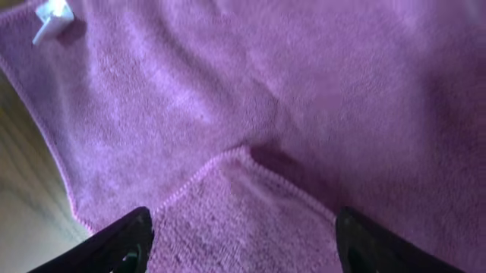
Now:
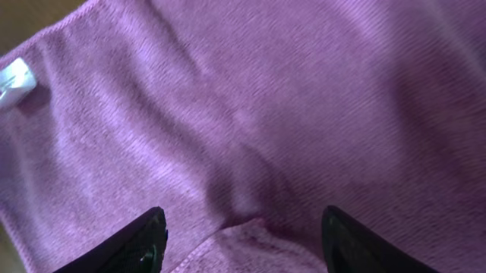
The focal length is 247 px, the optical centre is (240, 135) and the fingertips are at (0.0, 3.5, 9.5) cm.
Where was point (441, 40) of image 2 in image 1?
out of view
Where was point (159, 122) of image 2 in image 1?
[180, 55]
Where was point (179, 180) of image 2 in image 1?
[195, 106]
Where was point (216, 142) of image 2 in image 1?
[230, 75]
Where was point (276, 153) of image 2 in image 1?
[282, 88]
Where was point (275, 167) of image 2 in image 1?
[280, 101]
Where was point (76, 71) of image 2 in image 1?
[109, 6]
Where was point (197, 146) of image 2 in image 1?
[212, 77]
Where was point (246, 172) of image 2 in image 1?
[254, 102]
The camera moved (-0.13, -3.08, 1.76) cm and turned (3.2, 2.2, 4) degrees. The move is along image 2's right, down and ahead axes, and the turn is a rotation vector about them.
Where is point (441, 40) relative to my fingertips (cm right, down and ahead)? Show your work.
Match in image 1: out of view, so can't triangulate
Depth ≈ 12.5 cm
Right of the camera ≈ 10.3 cm
Down from the camera ≈ -4.9 cm
From the fingertips = (right, down, depth) - fingertips = (10.3, -4.9, 12.5) - (0.0, 3.5, 9.5) = (10.3, -8.4, 3.0) cm
Between the fingers? no
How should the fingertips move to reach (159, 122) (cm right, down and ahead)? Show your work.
Match in image 1: (180, 55)
Lens distortion: small
Without the rotation = (180, 55) rotated by (-3.2, -2.2, -4) degrees = (166, 74)
Parallax in y = 74 - 122 = -48 px
Pixels from centre = 74 - 135 = -61 px
Depth = (focal length × move down - pixels from centre × move ahead) / parallax = (247 × (-3.08) - (-61) × 1.76) / (-48) = (-760.76 - (-107.36)) / (-48) = -653.4 / (-48) = 13.6 cm
Right of the camera = (x - centre x) × depth / focal length = (159 - 240) × 13.6 / 247 = -4.5 cm
Down from the camera = (y - centre y) × depth / focal length = (122 - 135) × 13.6 / 247 = -0.7 cm
From the fingertips = (right, down, depth) - fingertips = (-4.5, -0.7, 13.6) - (0.0, 3.5, 9.5) = (-4.5, -4.2, 4.1) cm
Between the fingers? no
